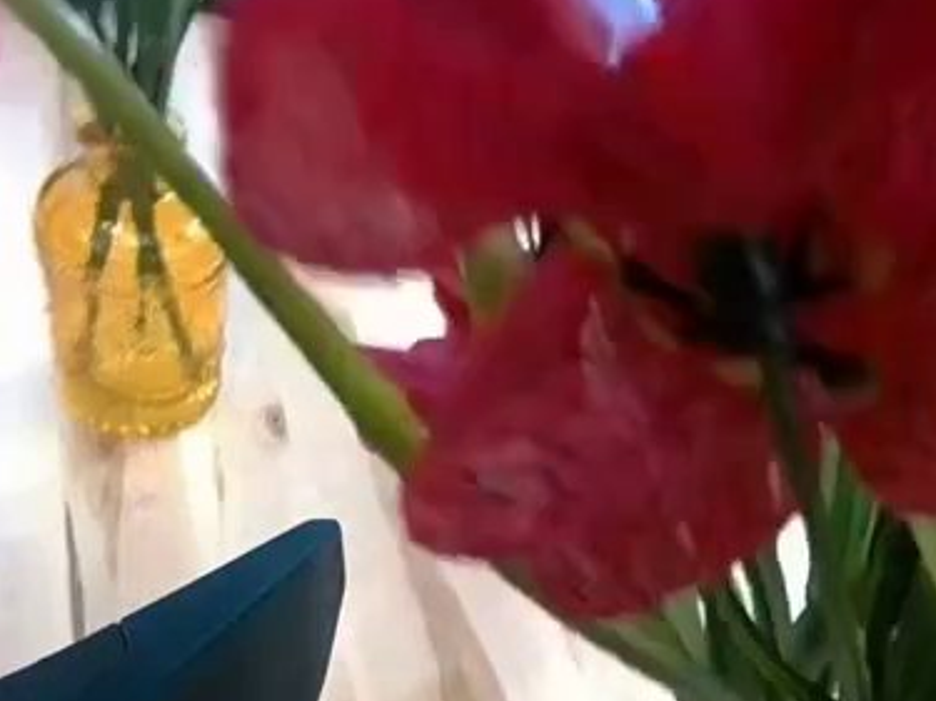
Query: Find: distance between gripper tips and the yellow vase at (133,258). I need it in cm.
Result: 24.4 cm.
